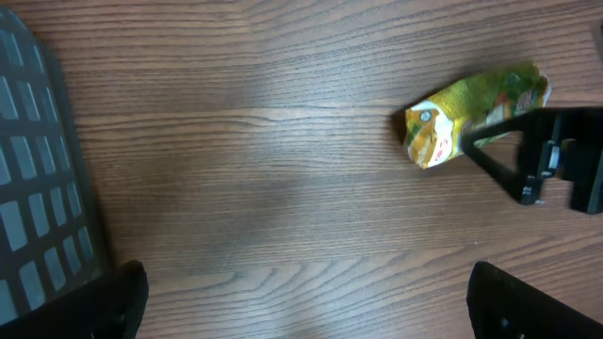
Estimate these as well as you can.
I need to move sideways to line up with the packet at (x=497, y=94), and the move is 17.7 cm right.
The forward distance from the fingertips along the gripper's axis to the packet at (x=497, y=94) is 20.8 cm.
